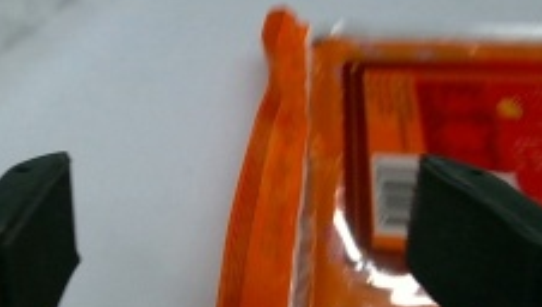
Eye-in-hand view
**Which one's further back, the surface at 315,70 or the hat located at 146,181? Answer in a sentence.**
I don't see any hat in this image.

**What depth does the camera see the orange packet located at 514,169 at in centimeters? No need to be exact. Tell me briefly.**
18 cm from the camera.

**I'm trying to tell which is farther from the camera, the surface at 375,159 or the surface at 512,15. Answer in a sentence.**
The surface at 512,15 lies farther out.

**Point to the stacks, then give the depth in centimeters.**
I don't see the stacks anywhere in the frame.

